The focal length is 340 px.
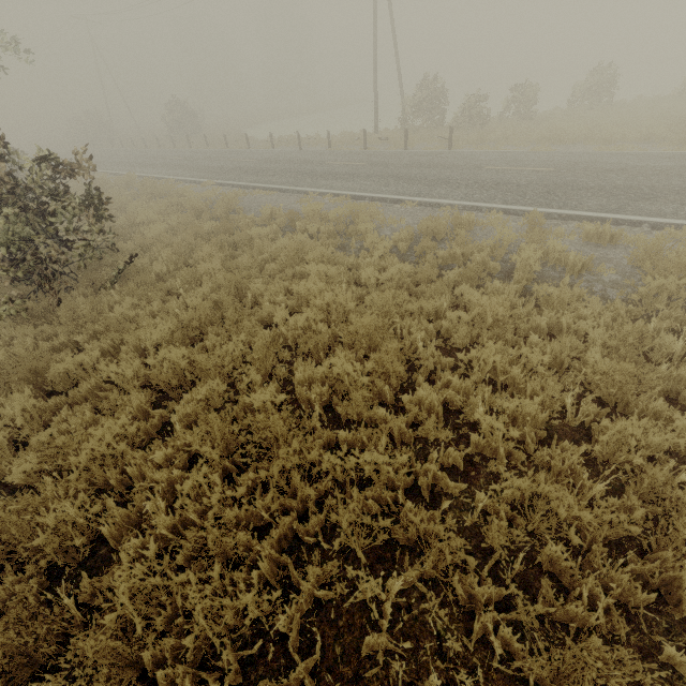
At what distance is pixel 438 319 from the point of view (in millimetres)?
5637

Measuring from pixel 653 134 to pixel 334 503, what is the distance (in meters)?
19.2

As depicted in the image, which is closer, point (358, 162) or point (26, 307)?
point (26, 307)

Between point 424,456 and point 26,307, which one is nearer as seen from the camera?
point 424,456

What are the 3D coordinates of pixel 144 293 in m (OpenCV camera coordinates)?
(-4.18, -1.05, 7.20)

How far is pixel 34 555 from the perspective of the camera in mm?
3400

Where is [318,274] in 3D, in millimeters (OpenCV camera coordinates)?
(-486, -1370, 6906)

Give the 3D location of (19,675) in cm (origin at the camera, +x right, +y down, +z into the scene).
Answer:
(-248, 255, 263)

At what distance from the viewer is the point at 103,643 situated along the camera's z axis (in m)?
2.40

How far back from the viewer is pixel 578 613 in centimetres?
248

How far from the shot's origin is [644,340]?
448cm

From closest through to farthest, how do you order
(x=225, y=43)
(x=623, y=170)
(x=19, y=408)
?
(x=19, y=408), (x=623, y=170), (x=225, y=43)

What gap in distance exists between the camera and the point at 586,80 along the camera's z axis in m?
20.8

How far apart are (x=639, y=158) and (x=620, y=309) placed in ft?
33.2

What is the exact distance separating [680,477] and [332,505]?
10.7 ft

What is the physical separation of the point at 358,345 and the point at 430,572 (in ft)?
10.1

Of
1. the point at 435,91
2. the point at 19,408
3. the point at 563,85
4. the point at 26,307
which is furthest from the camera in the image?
the point at 563,85

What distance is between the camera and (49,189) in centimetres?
741

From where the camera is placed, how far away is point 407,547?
127 inches

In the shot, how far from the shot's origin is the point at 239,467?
410cm

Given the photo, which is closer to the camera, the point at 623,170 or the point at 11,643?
the point at 11,643
